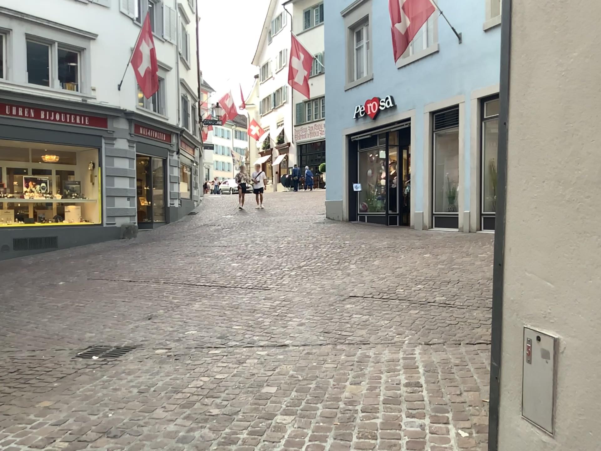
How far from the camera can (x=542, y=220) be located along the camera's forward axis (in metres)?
1.53

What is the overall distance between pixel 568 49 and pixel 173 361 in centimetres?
345

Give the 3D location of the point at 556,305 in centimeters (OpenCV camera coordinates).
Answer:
(77, 23, 147)

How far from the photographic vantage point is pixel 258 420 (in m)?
2.70

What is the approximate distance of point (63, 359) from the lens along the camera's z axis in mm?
4176

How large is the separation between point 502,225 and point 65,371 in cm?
343

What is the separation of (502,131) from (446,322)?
3.11 metres

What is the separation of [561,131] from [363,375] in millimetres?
2258

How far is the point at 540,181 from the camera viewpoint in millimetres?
1542

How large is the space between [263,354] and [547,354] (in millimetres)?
2743

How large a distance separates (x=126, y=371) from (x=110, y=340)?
3.72 ft

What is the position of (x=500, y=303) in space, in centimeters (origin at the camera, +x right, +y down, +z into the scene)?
(70, 27, 171)

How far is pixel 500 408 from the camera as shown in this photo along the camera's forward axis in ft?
5.59

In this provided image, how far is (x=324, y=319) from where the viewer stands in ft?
16.2

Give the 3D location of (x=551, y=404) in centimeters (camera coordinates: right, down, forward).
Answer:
(76, 53, 148)

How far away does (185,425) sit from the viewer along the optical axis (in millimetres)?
2680

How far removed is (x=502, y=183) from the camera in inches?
67.0

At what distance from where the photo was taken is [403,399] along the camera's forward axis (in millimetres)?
2877
